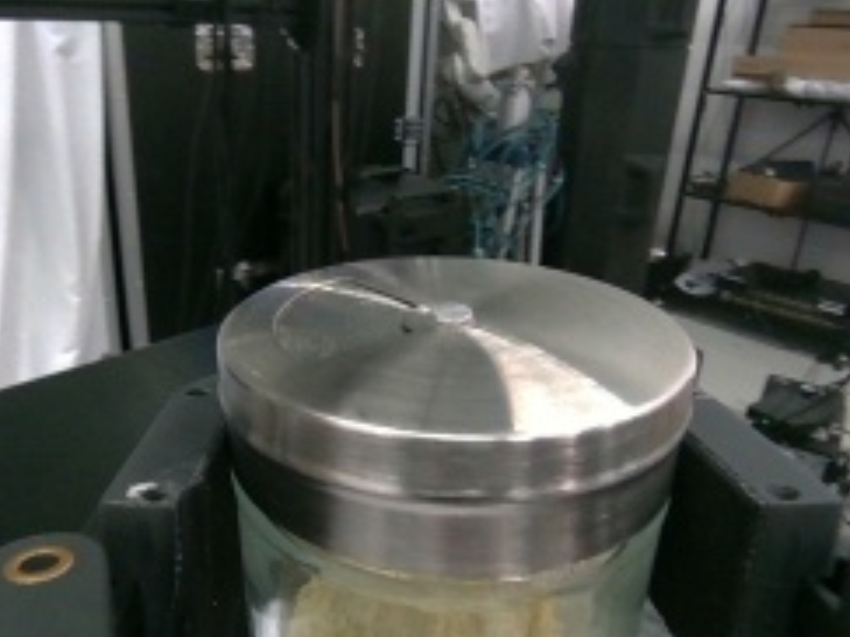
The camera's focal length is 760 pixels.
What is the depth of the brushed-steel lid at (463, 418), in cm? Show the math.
Physical size: about 4.5 cm
Edge pixels: (229, 418), (687, 418)
Apparent size = 687 - 229 = 458 px
Distance = focal length * physical size / apparent size = 760 * 4.5 / 458 = 7.5 cm
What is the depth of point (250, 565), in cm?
8.4
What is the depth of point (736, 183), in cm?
275.9
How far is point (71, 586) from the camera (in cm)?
6.3
